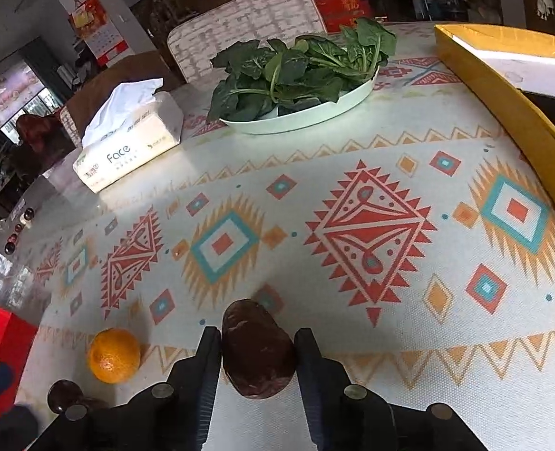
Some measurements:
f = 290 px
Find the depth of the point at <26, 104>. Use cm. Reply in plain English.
It's roughly 383.4 cm from the lens.
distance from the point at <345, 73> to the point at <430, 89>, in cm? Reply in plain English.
It's about 9.0 cm.
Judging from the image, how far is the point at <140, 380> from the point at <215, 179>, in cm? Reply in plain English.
Approximately 16.5 cm.
